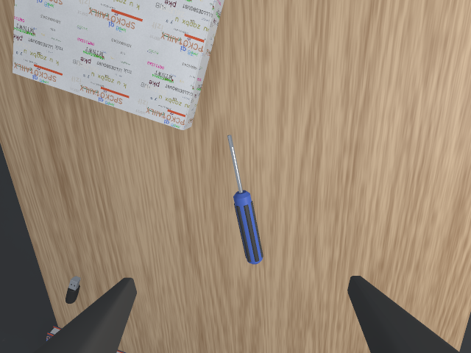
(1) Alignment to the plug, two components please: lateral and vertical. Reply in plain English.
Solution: To center the plug on the tool axis, the gripper moves 181 mm left and 134 mm down.
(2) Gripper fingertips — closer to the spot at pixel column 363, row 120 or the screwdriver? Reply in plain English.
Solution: The jaws are nearer to one of the spot at pixel column 363, row 120 and the screwdriver, namely the screwdriver.
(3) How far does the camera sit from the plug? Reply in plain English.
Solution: The plug has a depth from the camera of 285 mm.
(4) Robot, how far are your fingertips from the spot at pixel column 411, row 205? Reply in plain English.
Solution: The separation between the fingertips and the spot at pixel column 411, row 205 measures 183 mm.
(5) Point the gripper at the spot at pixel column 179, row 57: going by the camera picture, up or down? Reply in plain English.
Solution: In the wrist camera frame, the gripper points at the spot at pixel column 179, row 57 by going up.
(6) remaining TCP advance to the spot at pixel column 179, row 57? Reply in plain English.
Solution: In the gripper's forward direction, the gap from the tips to the spot at pixel column 179, row 57 measures 115 mm.
